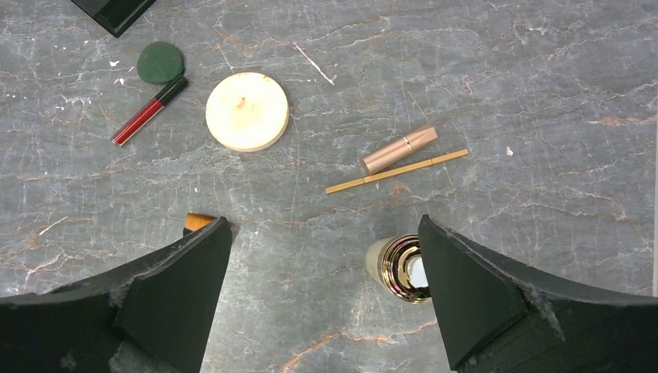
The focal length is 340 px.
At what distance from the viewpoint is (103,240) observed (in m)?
0.35

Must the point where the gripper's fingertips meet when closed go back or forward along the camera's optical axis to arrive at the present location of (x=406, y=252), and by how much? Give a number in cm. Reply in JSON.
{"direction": "forward", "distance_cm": 4.5}

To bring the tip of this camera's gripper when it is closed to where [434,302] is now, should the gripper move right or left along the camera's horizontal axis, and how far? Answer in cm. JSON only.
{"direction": "right", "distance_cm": 4.3}

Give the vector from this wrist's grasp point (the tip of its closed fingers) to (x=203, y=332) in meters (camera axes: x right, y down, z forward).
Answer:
(-0.042, 0.034, -0.033)

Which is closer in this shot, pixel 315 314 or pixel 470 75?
pixel 315 314

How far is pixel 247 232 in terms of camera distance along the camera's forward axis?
13.55 inches

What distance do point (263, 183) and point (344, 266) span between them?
0.12 m

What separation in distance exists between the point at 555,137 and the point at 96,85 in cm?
51.0

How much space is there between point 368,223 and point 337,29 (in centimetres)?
22.3

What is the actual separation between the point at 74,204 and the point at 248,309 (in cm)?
21.9

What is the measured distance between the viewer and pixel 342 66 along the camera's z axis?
14.72 inches

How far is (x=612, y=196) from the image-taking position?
33.9cm

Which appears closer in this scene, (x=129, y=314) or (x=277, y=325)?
(x=129, y=314)

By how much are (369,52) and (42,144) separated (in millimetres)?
379

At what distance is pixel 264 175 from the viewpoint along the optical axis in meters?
0.35

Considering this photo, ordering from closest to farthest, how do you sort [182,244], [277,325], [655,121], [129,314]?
[129,314] → [182,244] → [277,325] → [655,121]

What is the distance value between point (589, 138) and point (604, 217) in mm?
83

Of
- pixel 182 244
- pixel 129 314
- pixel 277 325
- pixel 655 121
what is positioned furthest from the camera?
pixel 655 121

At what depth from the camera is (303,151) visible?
35.7cm

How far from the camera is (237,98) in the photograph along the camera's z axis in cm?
35.7

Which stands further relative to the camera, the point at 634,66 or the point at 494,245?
the point at 634,66

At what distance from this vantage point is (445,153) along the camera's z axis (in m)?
0.35

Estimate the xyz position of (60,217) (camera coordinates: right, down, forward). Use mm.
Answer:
(-284, 31, 353)

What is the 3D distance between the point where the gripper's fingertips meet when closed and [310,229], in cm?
19.5

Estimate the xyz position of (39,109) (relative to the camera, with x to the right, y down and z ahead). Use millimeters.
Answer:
(-326, -88, 376)

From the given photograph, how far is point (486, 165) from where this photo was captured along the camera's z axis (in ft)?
1.14

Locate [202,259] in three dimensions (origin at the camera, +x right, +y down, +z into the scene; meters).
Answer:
(-0.043, 0.025, 0.115)
